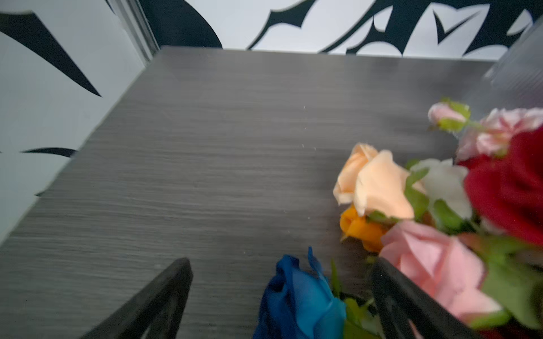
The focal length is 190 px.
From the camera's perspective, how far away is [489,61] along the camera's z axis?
1.227 feet

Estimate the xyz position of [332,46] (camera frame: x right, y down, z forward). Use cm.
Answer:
(11.3, -22.6, 39.9)

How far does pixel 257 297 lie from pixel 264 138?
158 mm

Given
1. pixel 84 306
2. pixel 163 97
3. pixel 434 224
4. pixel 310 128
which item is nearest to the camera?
pixel 434 224

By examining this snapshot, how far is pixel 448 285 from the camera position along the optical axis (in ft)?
0.31

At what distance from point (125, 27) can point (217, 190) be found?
1.253ft

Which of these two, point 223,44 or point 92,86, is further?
point 223,44

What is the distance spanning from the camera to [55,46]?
254 millimetres

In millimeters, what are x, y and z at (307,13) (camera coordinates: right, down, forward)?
(55, -264, 361)

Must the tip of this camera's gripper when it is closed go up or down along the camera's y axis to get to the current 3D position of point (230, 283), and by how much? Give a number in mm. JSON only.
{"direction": "down", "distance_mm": 39}

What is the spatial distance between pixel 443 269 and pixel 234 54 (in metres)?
0.40

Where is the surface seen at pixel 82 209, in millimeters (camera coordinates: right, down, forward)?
(-190, 43, 184)

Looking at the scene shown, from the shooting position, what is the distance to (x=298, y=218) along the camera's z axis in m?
0.18

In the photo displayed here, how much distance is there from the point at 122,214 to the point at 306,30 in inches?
16.14

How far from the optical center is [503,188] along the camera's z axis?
82 millimetres

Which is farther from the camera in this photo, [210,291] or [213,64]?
[213,64]

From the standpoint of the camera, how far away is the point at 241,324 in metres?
0.14

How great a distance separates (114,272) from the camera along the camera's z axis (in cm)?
15.4

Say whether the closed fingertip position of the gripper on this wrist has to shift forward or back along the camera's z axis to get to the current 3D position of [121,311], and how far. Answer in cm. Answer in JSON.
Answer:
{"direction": "back", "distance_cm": 3.3}

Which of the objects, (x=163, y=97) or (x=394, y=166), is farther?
(x=163, y=97)

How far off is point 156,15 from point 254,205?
423mm

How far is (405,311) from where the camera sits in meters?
0.07

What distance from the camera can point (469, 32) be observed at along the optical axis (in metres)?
0.37

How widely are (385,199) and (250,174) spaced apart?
13.2cm

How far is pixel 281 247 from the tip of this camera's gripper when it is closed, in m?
0.07

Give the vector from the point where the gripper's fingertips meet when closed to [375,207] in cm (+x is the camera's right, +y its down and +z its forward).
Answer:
(6.7, -2.2, 3.7)

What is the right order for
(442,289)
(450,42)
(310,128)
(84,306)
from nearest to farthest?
(442,289), (84,306), (310,128), (450,42)
